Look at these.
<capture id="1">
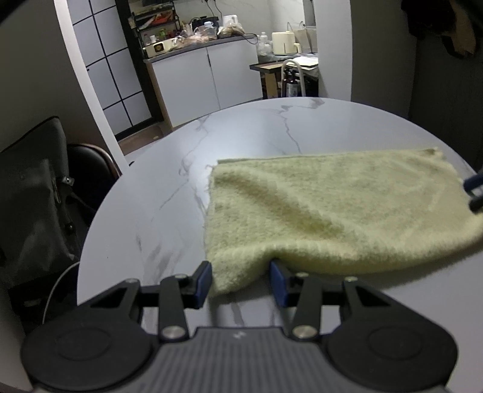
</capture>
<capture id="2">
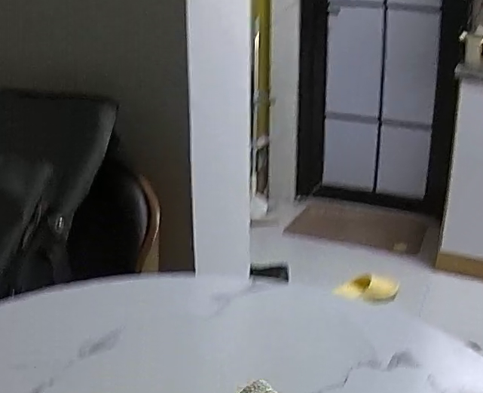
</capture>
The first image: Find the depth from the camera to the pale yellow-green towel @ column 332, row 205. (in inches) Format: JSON {"estimate_in": 7.6}
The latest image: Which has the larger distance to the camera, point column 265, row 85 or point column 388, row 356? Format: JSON {"estimate": "point column 265, row 85"}
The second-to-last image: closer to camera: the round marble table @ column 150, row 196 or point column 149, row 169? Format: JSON {"estimate": "round marble table @ column 150, row 196"}
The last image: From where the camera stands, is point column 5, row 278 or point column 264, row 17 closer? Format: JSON {"estimate": "point column 5, row 278"}
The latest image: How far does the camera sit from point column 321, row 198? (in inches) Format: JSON {"estimate_in": 107.7}
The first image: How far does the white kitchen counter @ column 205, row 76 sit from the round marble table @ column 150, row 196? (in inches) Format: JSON {"estimate_in": 73.0}
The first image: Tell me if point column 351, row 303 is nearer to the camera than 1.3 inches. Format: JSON {"estimate": false}
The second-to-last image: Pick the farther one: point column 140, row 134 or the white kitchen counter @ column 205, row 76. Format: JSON {"estimate": "point column 140, row 134"}
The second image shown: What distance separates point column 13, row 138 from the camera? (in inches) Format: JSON {"estimate_in": 31.8}
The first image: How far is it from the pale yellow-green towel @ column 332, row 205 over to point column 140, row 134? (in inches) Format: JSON {"estimate_in": 94.5}
